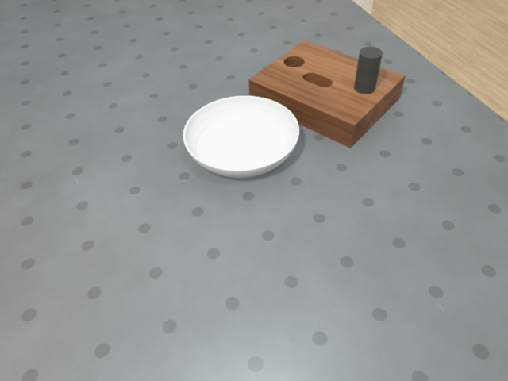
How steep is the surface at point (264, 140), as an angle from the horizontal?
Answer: 0°
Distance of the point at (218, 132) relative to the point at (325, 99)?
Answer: 8 cm
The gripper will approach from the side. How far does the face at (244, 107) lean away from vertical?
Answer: 31°
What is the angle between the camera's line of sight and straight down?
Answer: 43°
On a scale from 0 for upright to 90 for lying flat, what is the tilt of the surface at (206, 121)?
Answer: 35°
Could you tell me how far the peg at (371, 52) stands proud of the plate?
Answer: 3 cm
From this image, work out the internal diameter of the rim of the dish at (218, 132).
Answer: 8 cm
